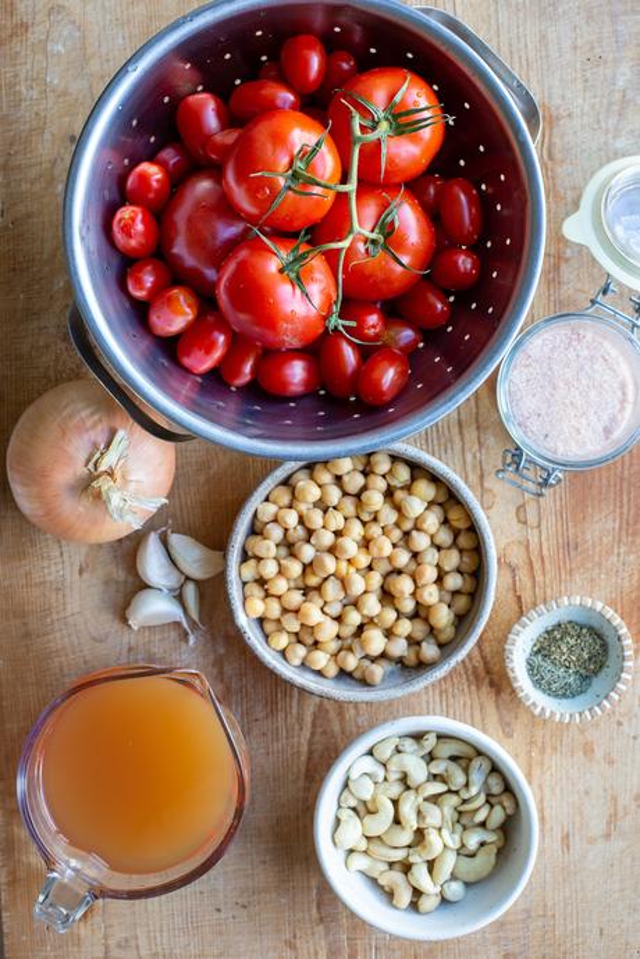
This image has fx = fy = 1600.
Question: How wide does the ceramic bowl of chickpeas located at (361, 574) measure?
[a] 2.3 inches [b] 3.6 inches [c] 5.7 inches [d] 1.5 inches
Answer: c

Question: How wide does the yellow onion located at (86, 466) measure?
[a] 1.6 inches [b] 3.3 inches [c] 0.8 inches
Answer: b

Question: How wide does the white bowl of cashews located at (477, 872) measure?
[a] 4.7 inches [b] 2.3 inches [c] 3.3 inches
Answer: a

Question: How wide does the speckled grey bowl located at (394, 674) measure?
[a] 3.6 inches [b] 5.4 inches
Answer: b

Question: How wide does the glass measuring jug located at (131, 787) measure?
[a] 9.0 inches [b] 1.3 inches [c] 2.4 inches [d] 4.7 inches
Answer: d

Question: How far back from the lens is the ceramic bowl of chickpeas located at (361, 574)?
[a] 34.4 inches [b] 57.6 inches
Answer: a

